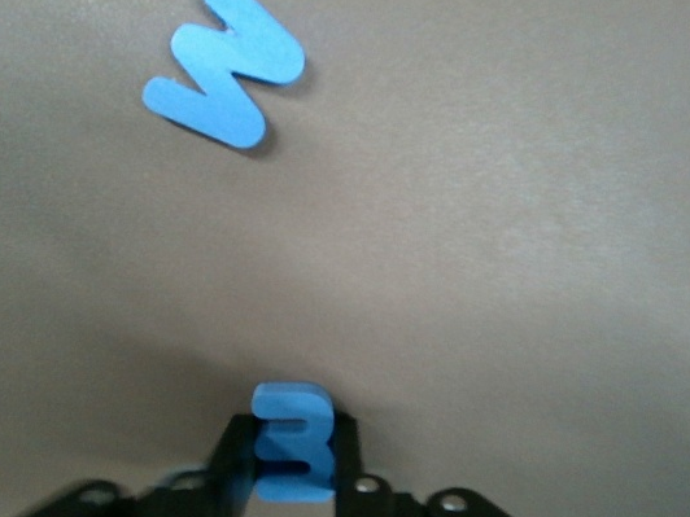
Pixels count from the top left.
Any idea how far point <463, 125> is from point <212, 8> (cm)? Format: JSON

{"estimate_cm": 7.2}

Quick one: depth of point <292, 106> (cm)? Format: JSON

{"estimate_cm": 13.6}

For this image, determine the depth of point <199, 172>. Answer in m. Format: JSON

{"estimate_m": 0.137}

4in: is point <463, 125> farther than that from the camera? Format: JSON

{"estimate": true}

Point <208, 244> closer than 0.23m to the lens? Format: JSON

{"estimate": true}

